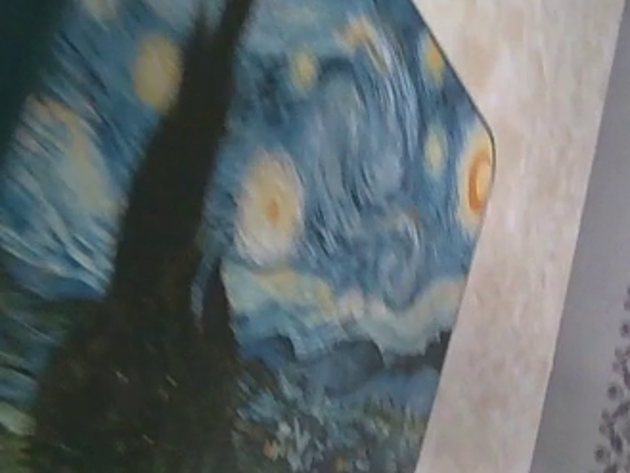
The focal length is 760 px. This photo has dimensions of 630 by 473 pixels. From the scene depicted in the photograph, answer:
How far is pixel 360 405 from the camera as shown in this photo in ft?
0.641

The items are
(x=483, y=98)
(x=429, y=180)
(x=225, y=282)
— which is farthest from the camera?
(x=483, y=98)

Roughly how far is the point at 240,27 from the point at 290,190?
35 mm

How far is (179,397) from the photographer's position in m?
0.134

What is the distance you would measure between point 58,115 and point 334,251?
0.082m

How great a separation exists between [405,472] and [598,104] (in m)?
0.534

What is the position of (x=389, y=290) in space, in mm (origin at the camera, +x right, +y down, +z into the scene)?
(20, 14, 201)

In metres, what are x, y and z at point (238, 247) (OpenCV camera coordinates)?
(-0.015, 0.002, 0.144)

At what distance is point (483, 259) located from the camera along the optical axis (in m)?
0.479

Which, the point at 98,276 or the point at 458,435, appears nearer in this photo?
the point at 98,276

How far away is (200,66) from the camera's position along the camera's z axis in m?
0.129

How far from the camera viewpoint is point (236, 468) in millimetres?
151

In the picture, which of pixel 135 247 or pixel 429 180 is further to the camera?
pixel 429 180

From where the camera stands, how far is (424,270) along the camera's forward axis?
21.8 centimetres

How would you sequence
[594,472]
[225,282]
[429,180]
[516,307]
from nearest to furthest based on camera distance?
[225,282], [429,180], [516,307], [594,472]

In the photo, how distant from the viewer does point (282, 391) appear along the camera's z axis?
6.40 inches

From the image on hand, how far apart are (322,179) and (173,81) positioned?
50mm

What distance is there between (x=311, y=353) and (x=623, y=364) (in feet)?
2.031

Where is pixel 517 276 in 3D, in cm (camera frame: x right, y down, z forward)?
(14.6, 2.9, 54.8)

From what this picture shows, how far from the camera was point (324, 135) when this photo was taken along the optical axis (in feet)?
0.540

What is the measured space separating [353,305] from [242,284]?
0.046 metres

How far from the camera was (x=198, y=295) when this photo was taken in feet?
0.445
